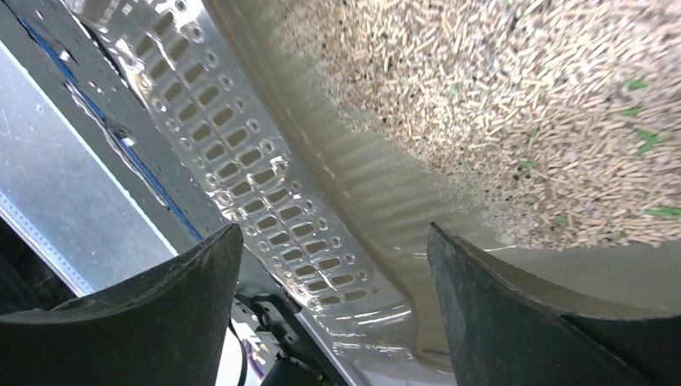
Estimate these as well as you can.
1. If you stretched a string from point 513,314 straight to point 281,100, how long would it be (mm)? Answer in JSON.
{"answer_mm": 181}
2. Tell me the distance from the viewpoint to point 644,358. Report lengths in mm. Answer in JSON.
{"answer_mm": 49}
3. How far does point 281,100 lie from the point of view of this shot (mm)? Answer in JSON.
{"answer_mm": 223}
4. Next, the distance between point 323,33 and point 644,358. Report lengths in mm. Answer in JSON.
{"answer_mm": 178}
5. What is the direct line distance between point 184,126 and point 538,68 (mm)? Answer in JSON.
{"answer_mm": 153}
6. How far back from the lens is point 513,314 (mm)? Answer in JSON.
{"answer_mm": 79}
7. Work out whether point 538,68 or point 28,157 is the more distant one. Answer in JSON.
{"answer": "point 28,157"}
